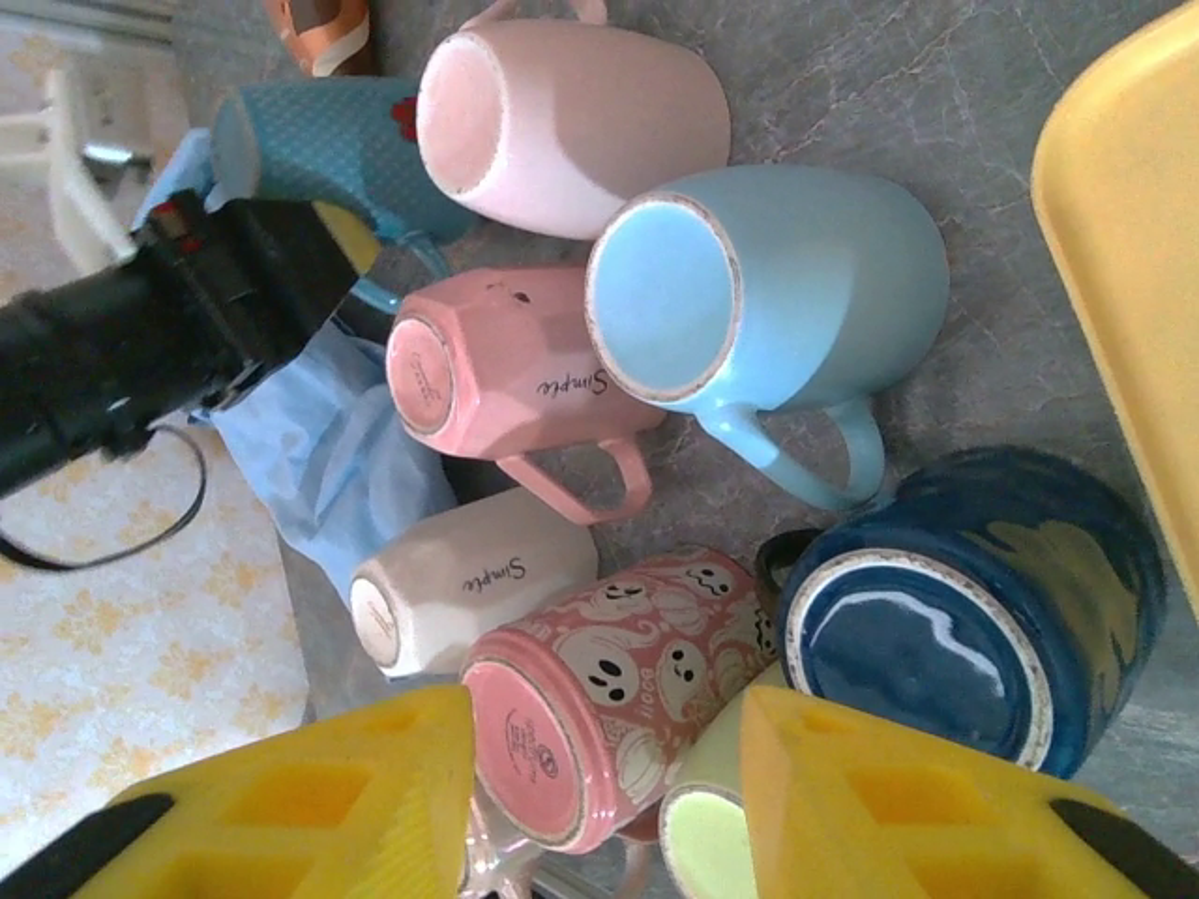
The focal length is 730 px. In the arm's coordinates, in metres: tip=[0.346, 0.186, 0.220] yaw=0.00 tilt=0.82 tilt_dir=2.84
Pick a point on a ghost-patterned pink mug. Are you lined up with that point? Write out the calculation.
Ghost-patterned pink mug: at (619, 703)
Spot straight below the gripper: (1066, 451)
Gap right in the picture ~ -0.099 m
Gap up in the picture ~ -0.091 m
Picture right, in the arm's axes = (cos(yaw), sin(yaw)) = (cos(0.00), sin(0.00)) = (1.000, 0.000)
Picture up, in the arm's axes = (-sin(yaw), cos(yaw)) = (0.000, 1.000)
Move = gap right * picture right + gap up * picture up = -0.099 * (1.000, 0.000) + (-0.091) * (0.000, 1.000) = (-0.099, -0.091) m
Goal = tip + move = (0.346, 0.186) + (-0.099, -0.091) = (0.247, 0.095) m
Distance to move = sqrt((-0.099)**2 + (-0.091)**2) = 0.134 m
Lined up (within 0.02 m)? 0.134 >= 0.02, so no
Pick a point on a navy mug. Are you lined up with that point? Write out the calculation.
Navy mug: at (956, 600)
Spot straight below the gripper: (1066, 451)
Gap right in the picture ~ 0.001 m
Gap up in the picture ~ -0.023 m
Picture right, in the arm's axes = (cos(yaw), sin(yaw)) = (cos(0.00), sin(0.00)) = (1.000, 0.000)
Picture up, in the arm's axes = (-sin(yaw), cos(yaw)) = (0.000, 1.000)
Move = gap right * picture right + gap up * picture up = 0.001 * (1.000, 0.000) + (-0.023) * (0.000, 1.000) = (0.001, -0.023) m
Goal = tip + move = (0.346, 0.186) + (0.001, -0.023) = (0.347, 0.163) m
Distance to move = sqrt(0.001**2 + (-0.023)**2) = 0.023 m
Lined up (within 0.02 m)? 0.023 >= 0.02, so no
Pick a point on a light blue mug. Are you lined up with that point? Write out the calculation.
Light blue mug: at (769, 281)
Spot straight below the gripper: (1066, 451)
Gap right in the picture ~ -0.049 m
Gap up in the picture ~ 0.052 m
Picture right, in the arm's axes = (cos(yaw), sin(yaw)) = (cos(0.00), sin(0.00)) = (1.000, 0.000)
Picture up, in the arm's axes = (-sin(yaw), cos(yaw)) = (0.000, 1.000)
Move = gap right * picture right + gap up * picture up = -0.049 * (1.000, 0.000) + 0.052 * (0.000, 1.000) = (-0.049, 0.052) m
Goal = tip + move = (0.346, 0.186) + (-0.049, 0.052) = (0.297, 0.238) m
Distance to move = sqrt((-0.049)**2 + 0.052**2) = 0.071 m
Lined up (within 0.02 m)? 0.071 >= 0.02, so no
